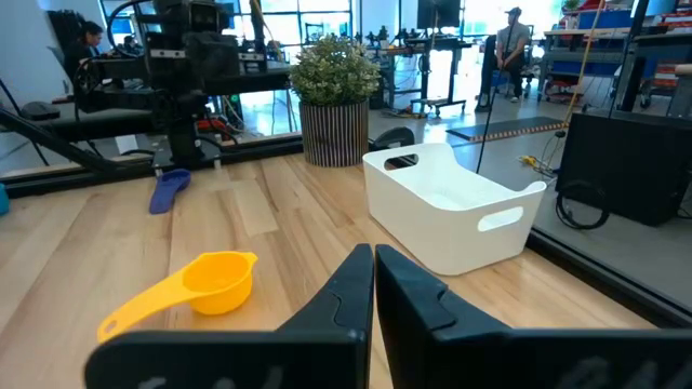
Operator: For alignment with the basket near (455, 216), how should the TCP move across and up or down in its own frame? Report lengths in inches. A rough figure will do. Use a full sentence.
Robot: The alignment correction needed for the basket near (455, 216) in the gripper's own frame is 4 in right and 3 in down.
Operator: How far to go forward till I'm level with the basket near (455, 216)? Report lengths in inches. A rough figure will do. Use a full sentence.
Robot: The along-axis distance from the fingertips to the basket near (455, 216) works out to 8 in.
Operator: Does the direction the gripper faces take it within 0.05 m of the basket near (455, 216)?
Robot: no
